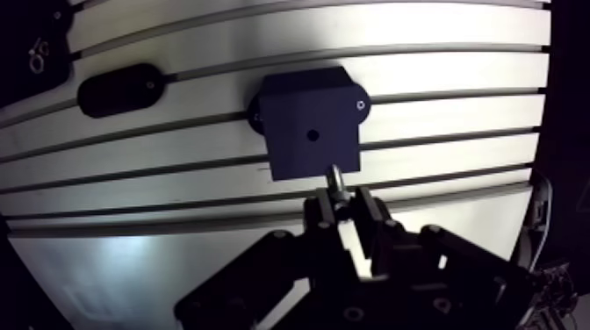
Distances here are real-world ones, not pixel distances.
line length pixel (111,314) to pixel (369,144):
506 mm.
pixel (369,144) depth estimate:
349 mm.
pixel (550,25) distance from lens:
266 mm.
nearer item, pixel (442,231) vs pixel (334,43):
Pixel (442,231).
